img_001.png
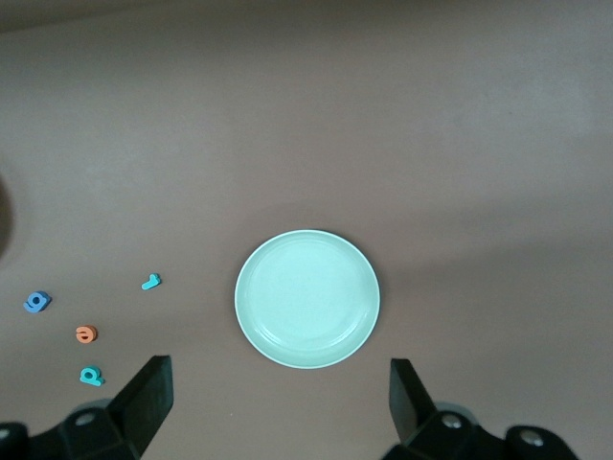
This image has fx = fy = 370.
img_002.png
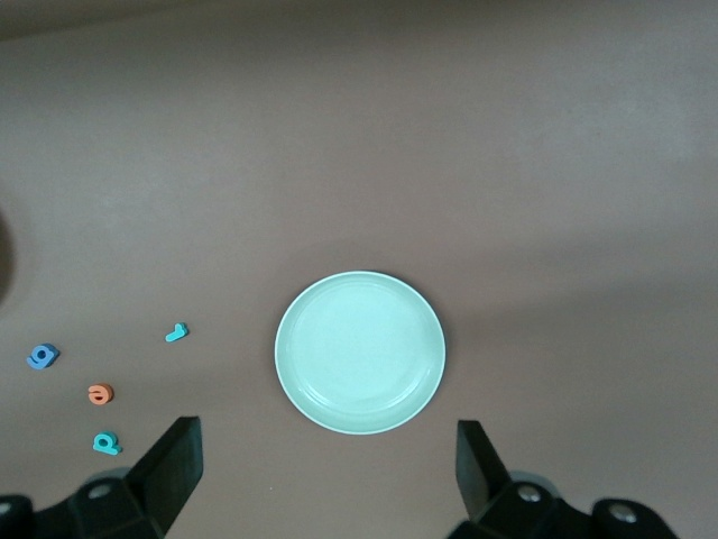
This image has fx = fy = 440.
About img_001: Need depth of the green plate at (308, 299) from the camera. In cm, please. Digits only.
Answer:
52.7
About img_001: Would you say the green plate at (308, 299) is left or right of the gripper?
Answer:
right
